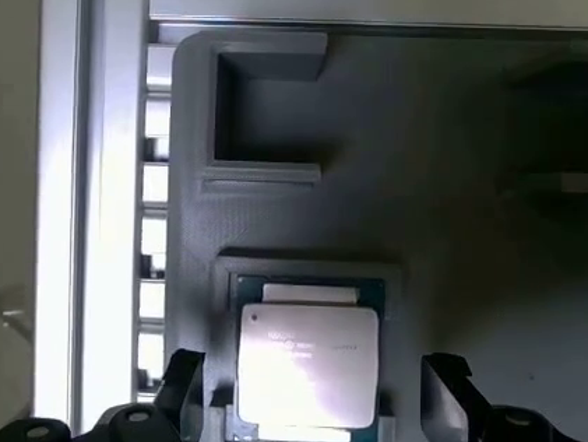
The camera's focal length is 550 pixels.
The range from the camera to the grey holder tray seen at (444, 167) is 17.6 centimetres.
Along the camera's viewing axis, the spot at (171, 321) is 17.8 centimetres out.
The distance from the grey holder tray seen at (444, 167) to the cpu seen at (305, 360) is 7.3 centimetres.
